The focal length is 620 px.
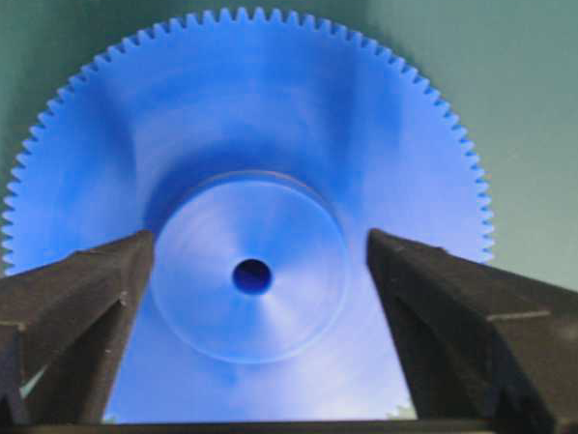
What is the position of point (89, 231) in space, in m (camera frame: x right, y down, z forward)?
(-0.064, 0.005, 0.197)

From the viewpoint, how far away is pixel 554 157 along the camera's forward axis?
0.211m

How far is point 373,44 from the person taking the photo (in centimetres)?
18.6

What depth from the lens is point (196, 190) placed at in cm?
19.0

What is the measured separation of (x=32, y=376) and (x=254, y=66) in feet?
0.380

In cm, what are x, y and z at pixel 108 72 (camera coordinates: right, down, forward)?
(-5.4, -4.3, 18.3)

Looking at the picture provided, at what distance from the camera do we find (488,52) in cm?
19.8

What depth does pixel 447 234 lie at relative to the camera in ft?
0.672

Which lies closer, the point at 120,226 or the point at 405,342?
the point at 405,342

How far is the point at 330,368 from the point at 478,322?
0.405 feet

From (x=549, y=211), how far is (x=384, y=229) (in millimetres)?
62

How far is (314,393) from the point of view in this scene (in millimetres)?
217

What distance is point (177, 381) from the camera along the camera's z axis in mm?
211

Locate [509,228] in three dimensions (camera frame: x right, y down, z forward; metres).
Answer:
(0.078, 0.004, 0.218)

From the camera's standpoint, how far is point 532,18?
0.640 feet

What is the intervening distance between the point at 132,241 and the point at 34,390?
4.1 cm

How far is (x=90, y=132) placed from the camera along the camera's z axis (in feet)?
0.616

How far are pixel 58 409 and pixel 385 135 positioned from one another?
4.81 inches

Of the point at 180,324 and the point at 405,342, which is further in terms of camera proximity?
the point at 180,324

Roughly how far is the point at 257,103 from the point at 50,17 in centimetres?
6.9
